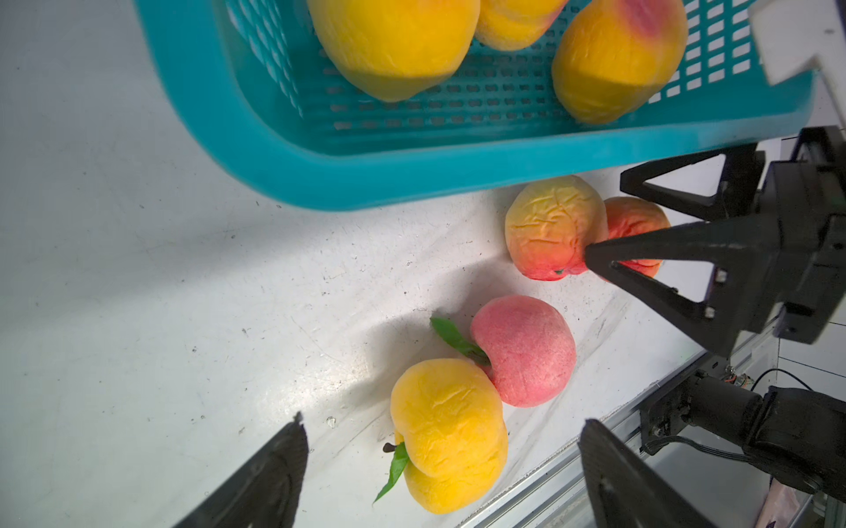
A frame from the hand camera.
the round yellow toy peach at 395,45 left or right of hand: Left.
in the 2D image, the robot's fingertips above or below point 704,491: Above.
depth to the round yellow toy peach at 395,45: 13 cm.
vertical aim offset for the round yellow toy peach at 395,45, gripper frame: Up by 11 cm.
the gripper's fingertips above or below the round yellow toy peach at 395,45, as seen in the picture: Below.
